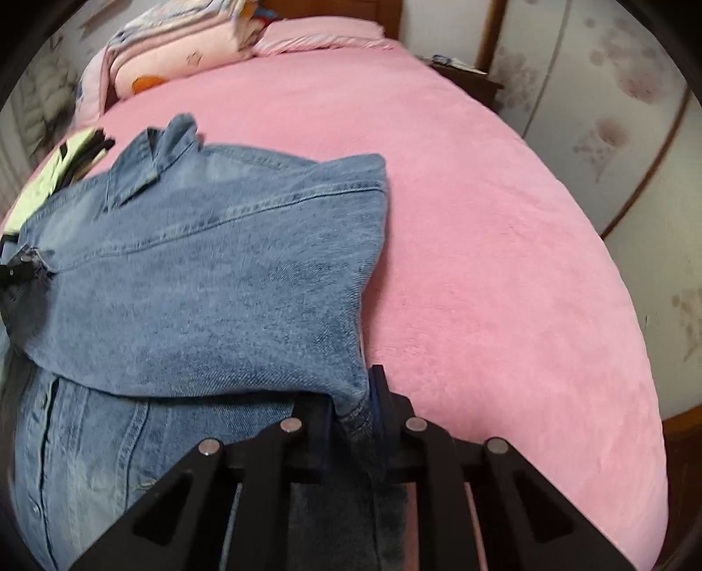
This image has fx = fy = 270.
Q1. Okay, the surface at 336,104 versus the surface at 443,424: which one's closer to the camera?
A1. the surface at 443,424

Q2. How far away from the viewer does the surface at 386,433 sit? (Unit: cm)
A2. around 7.5 cm

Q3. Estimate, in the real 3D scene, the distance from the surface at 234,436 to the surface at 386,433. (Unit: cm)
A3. around 8.4 cm

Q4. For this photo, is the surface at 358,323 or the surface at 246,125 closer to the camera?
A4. the surface at 358,323

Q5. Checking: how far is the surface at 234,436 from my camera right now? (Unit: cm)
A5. around 11.4 cm

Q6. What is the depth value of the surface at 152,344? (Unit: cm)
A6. around 13.3 cm

